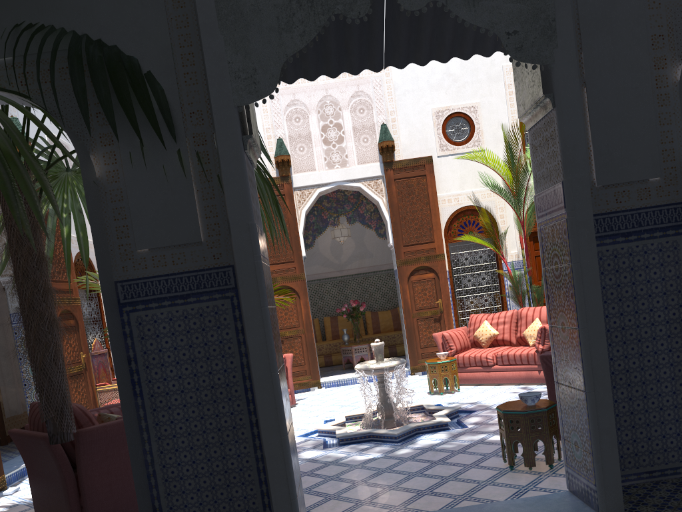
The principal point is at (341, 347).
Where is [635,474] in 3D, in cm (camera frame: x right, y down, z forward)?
(121, 52, 239)

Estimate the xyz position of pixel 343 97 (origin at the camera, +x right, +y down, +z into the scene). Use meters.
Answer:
(0.03, -2.90, 6.75)

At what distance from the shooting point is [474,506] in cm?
237

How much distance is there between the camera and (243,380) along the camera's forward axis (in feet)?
7.64

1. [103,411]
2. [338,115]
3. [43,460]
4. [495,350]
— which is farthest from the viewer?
[338,115]

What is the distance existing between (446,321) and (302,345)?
1.72 meters

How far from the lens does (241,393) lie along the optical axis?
91.8 inches

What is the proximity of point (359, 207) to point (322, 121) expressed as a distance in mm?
1074

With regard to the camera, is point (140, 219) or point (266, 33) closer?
point (266, 33)

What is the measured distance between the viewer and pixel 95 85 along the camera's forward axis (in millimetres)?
2136

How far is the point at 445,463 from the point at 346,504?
2.37 ft

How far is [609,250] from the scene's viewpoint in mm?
2322

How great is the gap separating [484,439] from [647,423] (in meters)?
1.41

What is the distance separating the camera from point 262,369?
2039mm

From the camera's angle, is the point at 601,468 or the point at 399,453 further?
the point at 399,453

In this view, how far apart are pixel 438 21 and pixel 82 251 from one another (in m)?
2.48

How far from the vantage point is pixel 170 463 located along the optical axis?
2343 mm

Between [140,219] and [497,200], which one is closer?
[140,219]

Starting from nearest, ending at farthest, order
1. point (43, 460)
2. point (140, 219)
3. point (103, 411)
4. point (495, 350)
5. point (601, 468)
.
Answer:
point (601, 468)
point (140, 219)
point (43, 460)
point (103, 411)
point (495, 350)

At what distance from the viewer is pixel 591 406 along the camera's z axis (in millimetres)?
2076

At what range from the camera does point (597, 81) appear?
89.2 inches

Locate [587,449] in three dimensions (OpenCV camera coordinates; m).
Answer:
(0.90, 0.37, 2.14)

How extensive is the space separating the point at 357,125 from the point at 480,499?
526 centimetres
